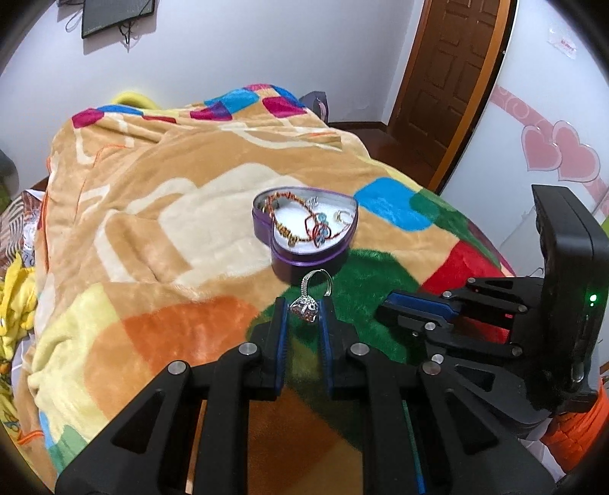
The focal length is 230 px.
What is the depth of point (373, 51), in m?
1.292
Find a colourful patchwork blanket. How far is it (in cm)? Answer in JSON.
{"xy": [152, 229], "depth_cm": 20.2}
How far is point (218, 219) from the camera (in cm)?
23.1
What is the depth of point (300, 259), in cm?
17.0
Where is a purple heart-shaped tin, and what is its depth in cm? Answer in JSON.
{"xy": [305, 259], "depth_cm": 17.0}
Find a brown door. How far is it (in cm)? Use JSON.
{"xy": [449, 76], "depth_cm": 115.8}
